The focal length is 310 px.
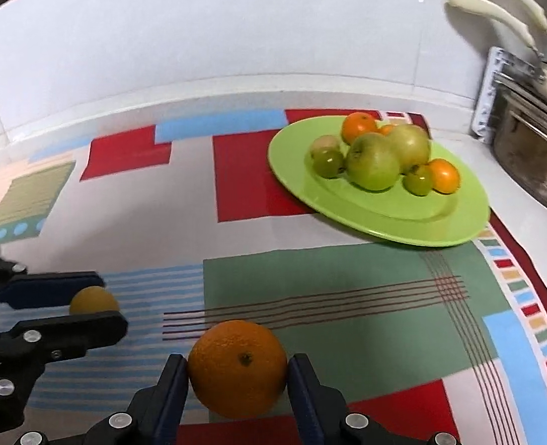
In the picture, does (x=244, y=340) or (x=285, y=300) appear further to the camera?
(x=285, y=300)

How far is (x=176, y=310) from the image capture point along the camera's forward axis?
175 millimetres

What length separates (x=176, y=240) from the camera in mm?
221

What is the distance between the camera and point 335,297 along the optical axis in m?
0.19

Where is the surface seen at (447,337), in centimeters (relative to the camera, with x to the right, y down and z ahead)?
(11.3, 6.6, 16.5)

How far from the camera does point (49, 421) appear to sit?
0.363ft

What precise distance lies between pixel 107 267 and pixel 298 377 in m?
0.17

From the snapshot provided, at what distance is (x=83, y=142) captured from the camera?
1.113 ft

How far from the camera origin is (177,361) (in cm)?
10.1

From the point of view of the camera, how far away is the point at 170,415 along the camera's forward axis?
0.07m

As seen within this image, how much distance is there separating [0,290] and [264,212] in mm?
191

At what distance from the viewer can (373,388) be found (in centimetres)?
14.2

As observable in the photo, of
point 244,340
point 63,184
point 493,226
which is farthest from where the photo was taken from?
point 63,184

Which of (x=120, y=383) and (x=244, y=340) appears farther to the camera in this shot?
(x=120, y=383)

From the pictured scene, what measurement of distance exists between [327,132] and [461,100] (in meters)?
0.28

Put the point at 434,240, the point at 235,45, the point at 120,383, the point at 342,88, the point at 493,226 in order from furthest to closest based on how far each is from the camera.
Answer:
the point at 342,88 → the point at 235,45 → the point at 493,226 → the point at 434,240 → the point at 120,383

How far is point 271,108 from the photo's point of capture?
0.38 metres

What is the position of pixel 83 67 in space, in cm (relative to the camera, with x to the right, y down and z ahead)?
(-22.3, -20.6, 29.9)

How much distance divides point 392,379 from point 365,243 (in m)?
0.10

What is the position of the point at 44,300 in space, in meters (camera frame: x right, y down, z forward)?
(-0.115, 0.035, 0.121)

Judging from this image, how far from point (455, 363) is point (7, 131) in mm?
558

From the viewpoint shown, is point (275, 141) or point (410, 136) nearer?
point (410, 136)

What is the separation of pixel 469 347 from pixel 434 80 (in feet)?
1.30
